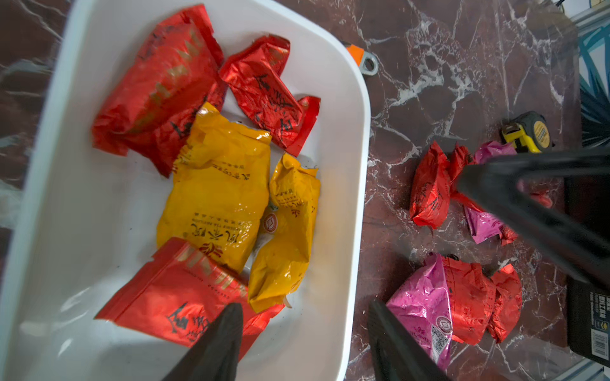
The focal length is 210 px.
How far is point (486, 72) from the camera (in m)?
0.34
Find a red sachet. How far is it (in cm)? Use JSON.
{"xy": [251, 70], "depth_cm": 14.6}
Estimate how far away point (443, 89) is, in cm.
29.4
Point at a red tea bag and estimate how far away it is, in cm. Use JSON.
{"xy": [147, 114], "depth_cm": 11.3}
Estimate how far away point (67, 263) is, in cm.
10.0
